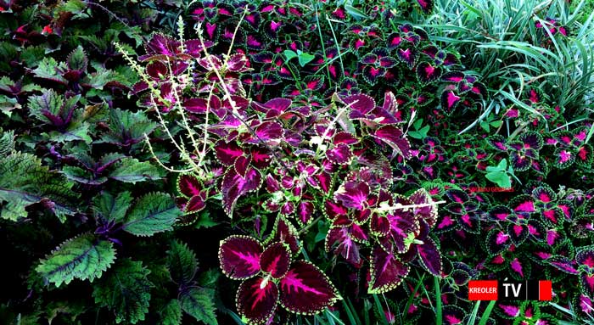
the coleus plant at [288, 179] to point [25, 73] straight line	41.6 cm
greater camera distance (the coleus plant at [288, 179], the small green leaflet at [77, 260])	the coleus plant
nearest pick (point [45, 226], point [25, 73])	point [45, 226]
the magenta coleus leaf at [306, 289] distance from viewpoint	61.7 cm
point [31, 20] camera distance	91.5 cm
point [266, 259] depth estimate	62.1 cm
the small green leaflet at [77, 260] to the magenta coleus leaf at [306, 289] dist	22.2 cm
